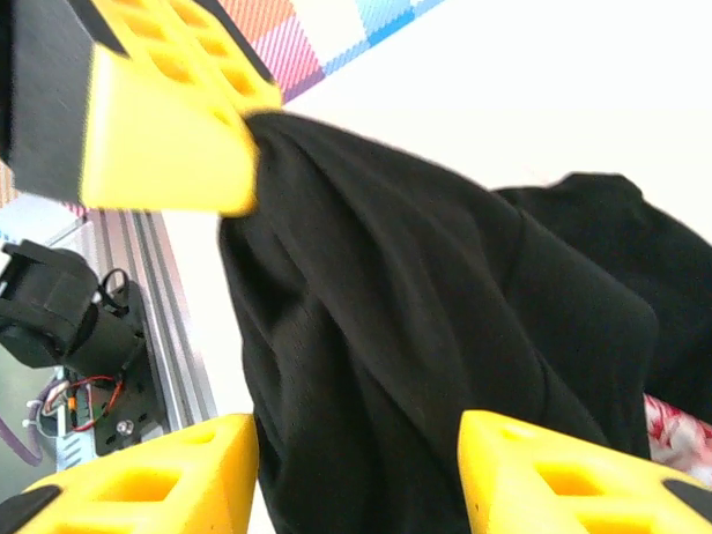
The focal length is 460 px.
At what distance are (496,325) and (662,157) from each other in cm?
35.9

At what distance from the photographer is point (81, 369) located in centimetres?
41.8

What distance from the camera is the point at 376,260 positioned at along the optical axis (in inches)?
3.78

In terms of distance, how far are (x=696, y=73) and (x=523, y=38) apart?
191mm

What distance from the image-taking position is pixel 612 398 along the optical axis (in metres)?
0.167

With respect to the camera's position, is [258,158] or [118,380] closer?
[258,158]

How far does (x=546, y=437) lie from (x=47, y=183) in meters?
0.120

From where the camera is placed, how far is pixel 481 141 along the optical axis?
463 millimetres

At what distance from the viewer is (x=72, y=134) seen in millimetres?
96

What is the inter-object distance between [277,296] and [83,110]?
5.6 centimetres

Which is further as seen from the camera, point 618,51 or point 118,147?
point 618,51

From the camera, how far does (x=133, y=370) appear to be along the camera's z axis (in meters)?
0.439

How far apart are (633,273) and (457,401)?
246 millimetres

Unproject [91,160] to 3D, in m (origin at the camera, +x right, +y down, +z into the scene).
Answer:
(-0.056, -0.023, 0.094)

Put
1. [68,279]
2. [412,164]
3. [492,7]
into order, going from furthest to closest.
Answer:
1. [492,7]
2. [68,279]
3. [412,164]

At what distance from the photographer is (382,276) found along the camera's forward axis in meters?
0.097

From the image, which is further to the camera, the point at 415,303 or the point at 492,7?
the point at 492,7

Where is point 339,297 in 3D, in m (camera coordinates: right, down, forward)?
(-0.003, 0.006, 0.093)

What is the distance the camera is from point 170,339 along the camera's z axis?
1.497 feet

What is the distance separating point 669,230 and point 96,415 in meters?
0.496

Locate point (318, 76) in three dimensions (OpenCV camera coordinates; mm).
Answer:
(-59, -299, 710)

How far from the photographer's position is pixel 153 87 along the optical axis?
0.088m

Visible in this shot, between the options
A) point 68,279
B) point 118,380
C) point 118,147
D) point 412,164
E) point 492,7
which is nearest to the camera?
point 118,147
